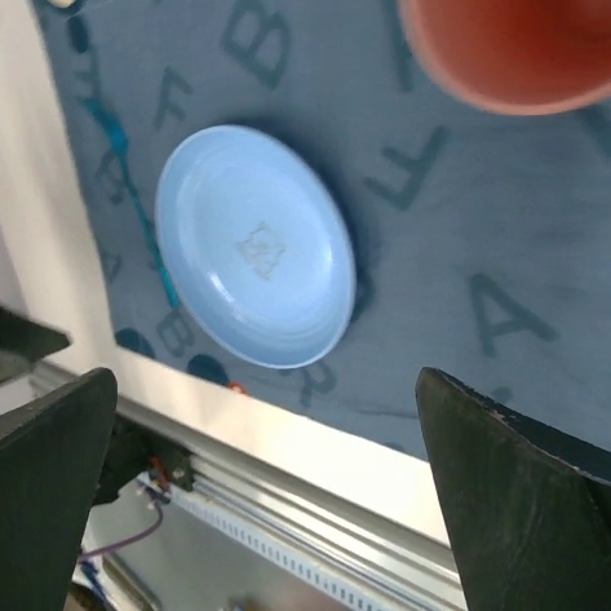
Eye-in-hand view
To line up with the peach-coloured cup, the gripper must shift right.
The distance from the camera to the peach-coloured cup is 19.8 cm.
